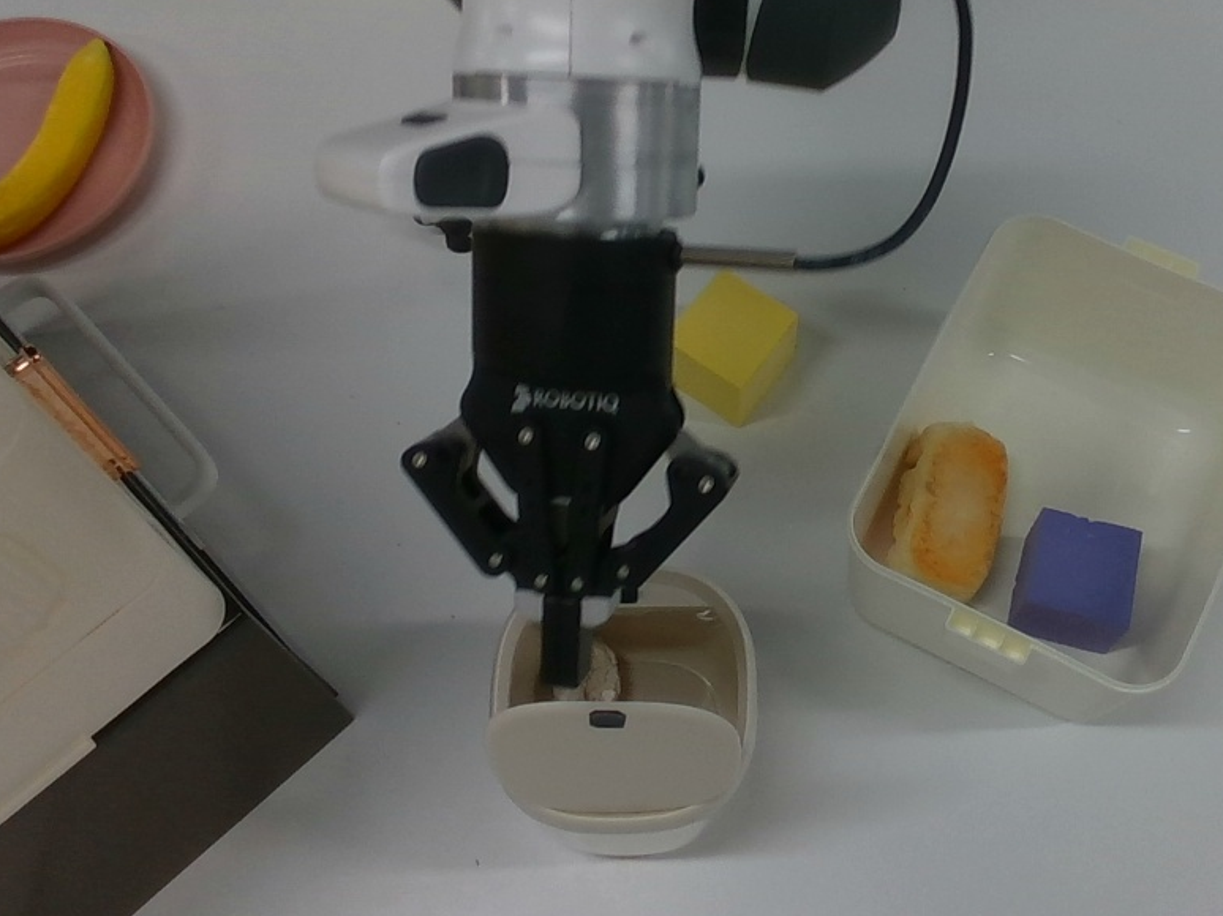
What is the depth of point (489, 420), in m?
0.524
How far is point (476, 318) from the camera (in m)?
0.506
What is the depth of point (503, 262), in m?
0.488
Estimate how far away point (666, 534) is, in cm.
52.1
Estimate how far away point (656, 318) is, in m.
0.503
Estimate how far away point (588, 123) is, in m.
0.465
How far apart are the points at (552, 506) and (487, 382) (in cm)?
5.2
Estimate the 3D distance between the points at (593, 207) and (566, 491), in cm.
11.3
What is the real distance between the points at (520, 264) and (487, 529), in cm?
10.9
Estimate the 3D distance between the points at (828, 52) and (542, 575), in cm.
23.4
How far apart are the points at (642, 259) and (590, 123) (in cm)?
5.2
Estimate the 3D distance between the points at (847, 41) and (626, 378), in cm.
16.9
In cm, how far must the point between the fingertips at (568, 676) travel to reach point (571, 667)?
1.5
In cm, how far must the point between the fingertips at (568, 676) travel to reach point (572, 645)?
2.2
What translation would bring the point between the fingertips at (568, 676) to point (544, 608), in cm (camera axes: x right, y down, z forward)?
-0.7, -2.8, -1.2
